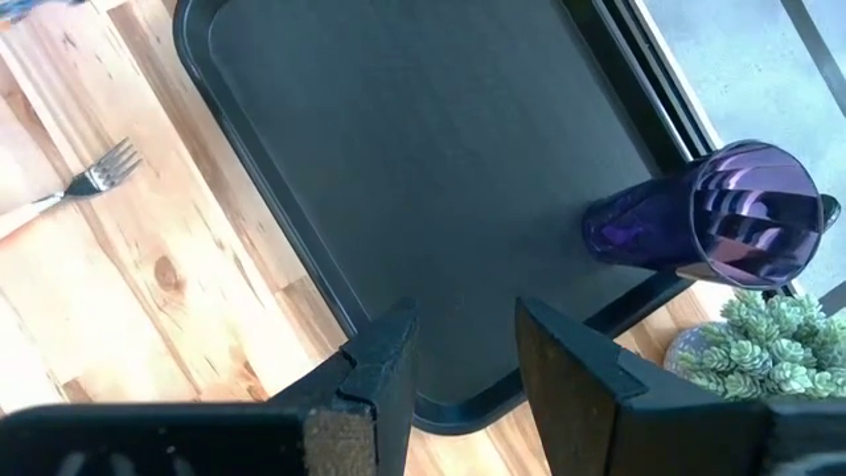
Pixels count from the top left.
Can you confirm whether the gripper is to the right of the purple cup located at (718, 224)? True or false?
false
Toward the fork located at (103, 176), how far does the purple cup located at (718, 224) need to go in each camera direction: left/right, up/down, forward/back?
left by 19.4 in; up by 1.6 in; forward by 1.3 in
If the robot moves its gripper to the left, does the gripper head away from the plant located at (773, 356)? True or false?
true
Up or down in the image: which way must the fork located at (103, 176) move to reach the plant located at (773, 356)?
down
